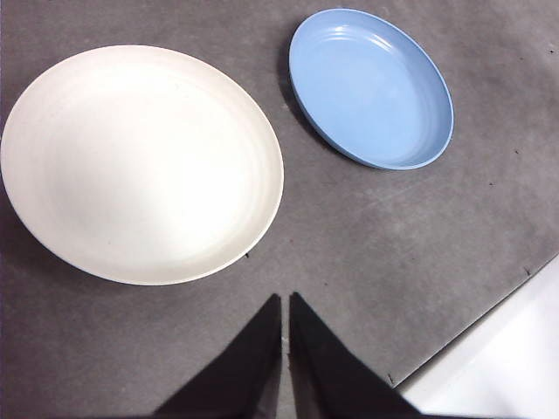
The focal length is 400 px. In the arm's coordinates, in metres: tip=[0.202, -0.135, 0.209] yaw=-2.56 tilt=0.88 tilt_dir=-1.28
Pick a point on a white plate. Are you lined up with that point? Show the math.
White plate: pixel (142, 164)
Spot straight below the gripper: (202, 366)
Error right in the image ≈ -0.063 m
Error up in the image ≈ 0.148 m
Image right, in the arm's axes = (cos(yaw), sin(yaw)) = (cos(-2.56), sin(-2.56)) = (-0.836, -0.549)
Image up, in the arm's axes = (-sin(yaw), cos(yaw)) = (0.549, -0.836)
Move = error right * image right + error up * image up = -0.063 * (-0.836, -0.549) + 0.148 * (0.549, -0.836) = (0.134, -0.089) m
New position = tip + move = (0.202, -0.135) + (0.134, -0.089) = (0.336, -0.224) m
Length of the move = sqrt(0.134^2 + (-0.089)^2) = 0.161 m
Lined up (within 0.02 m)? 0.161 >= 0.02, so no
